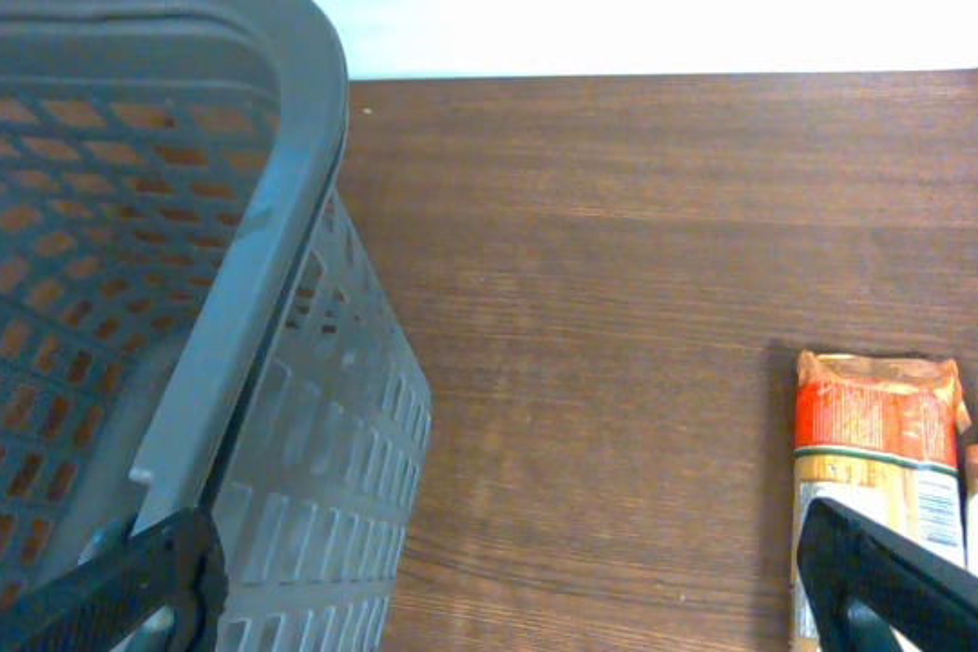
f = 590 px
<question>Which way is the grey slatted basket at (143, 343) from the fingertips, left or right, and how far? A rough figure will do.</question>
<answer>left: 27 centimeters</answer>
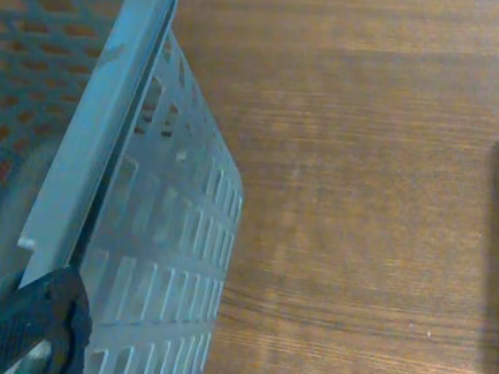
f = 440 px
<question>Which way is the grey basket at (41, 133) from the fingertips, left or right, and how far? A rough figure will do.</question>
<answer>left: 27 centimeters</answer>
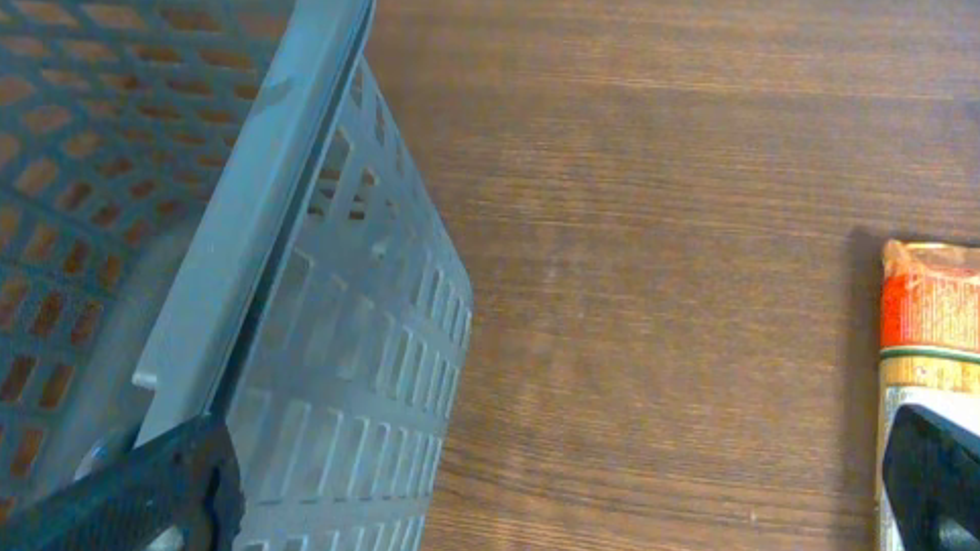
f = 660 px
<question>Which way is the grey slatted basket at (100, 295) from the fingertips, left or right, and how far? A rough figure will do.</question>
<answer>left: 29 centimeters</answer>
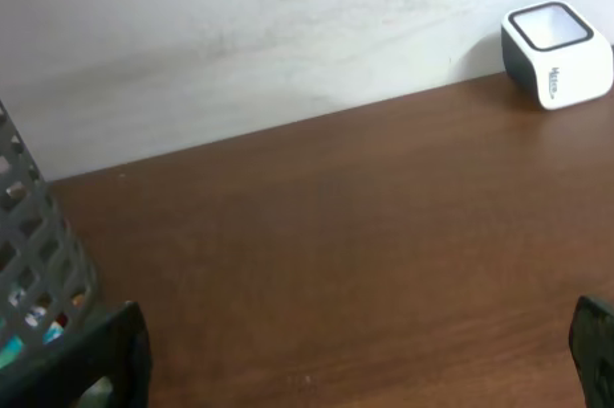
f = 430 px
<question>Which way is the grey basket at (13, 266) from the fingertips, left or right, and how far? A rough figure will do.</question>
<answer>left: 22 centimeters</answer>
